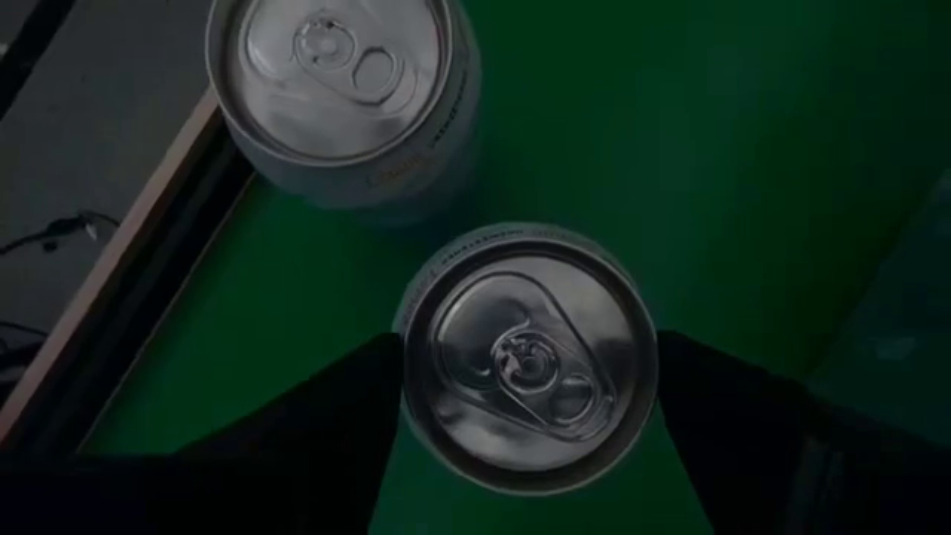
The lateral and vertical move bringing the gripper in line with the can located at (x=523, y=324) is 0.00 m to the left and 0.01 m up.
